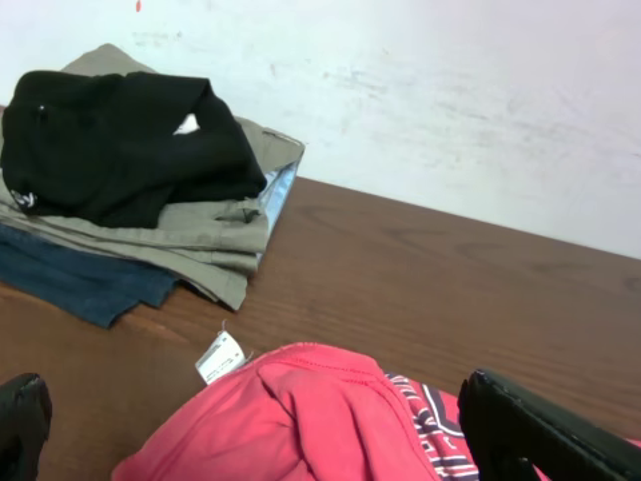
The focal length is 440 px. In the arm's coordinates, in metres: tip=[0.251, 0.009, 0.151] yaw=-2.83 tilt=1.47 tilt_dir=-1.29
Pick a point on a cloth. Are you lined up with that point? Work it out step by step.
Cloth: at (100, 165)
Going straight down, the gripper lands: below the image
Gap right in the image ≈ -0.103 m
Gap up in the image ≈ 0.248 m
Image right, in the arm's axes = (cos(yaw), sin(yaw)) = (cos(-2.83), sin(-2.83)) = (-0.952, -0.307)
Image up, in the arm's axes = (-sin(yaw), cos(yaw)) = (0.307, -0.952)
Move = gap right × image right + gap up × image up = -0.103 × (-0.952, -0.307) + 0.248 × (0.307, -0.952) = (0.174, -0.204) m
Target = tip + move = (0.251, 0.009) + (0.174, -0.204) = (0.425, -0.195) m
Distance to move = √(0.174² + (-0.204)²) = 0.268 m
Lined up (within 0.02 m)? 0.268 ≥ 0.02, so no
